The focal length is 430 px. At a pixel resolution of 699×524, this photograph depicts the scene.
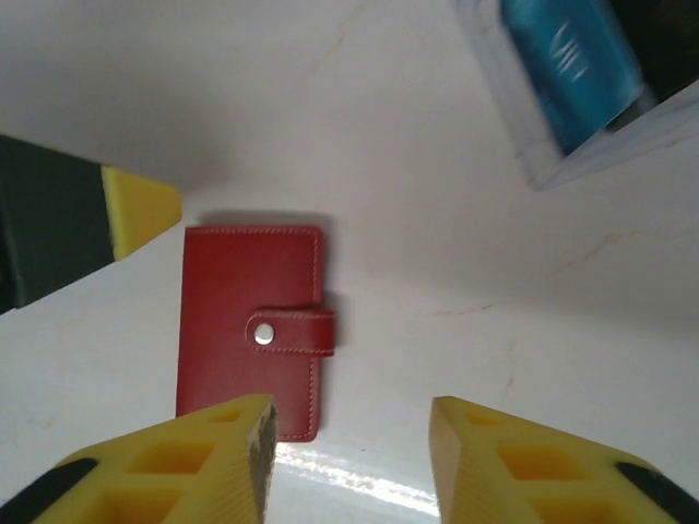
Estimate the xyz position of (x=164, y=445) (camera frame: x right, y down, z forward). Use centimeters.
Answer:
(-3.1, 3.1, 7.1)

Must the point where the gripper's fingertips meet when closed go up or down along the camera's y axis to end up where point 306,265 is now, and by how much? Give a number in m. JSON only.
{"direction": "up", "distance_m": 0.032}

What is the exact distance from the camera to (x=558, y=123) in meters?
0.18

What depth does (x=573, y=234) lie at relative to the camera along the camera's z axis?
0.19 metres

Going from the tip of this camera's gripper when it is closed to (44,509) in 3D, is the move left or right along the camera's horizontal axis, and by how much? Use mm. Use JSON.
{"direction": "left", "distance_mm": 39}

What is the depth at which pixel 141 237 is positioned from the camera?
0.17m

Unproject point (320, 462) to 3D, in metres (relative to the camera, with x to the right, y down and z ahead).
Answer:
(-0.013, 0.098, 0.210)

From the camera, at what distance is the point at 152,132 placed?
0.827 feet

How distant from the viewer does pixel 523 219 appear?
7.63 inches

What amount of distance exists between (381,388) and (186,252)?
0.12 meters

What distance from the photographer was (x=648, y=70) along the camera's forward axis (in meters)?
0.14

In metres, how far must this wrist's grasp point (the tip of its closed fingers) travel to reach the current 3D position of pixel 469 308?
0.12

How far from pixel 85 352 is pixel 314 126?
0.19 m

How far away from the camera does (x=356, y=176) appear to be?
0.22 meters

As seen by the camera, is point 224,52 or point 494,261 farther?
point 224,52

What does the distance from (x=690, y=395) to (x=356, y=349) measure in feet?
0.46

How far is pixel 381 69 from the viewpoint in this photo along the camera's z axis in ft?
0.71

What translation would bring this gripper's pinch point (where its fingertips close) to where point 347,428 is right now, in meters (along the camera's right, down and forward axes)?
(-0.001, 0.047, 0.113)

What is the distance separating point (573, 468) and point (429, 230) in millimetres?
148

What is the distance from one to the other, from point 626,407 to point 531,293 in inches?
2.35

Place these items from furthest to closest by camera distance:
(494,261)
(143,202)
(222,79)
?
(222,79), (494,261), (143,202)

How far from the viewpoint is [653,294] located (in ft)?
0.58

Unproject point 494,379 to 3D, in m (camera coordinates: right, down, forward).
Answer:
(0.066, 0.053, 0.192)

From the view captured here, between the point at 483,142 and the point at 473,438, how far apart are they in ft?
0.53

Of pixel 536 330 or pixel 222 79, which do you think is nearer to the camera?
pixel 536 330

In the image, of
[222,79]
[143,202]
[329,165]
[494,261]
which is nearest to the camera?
[143,202]
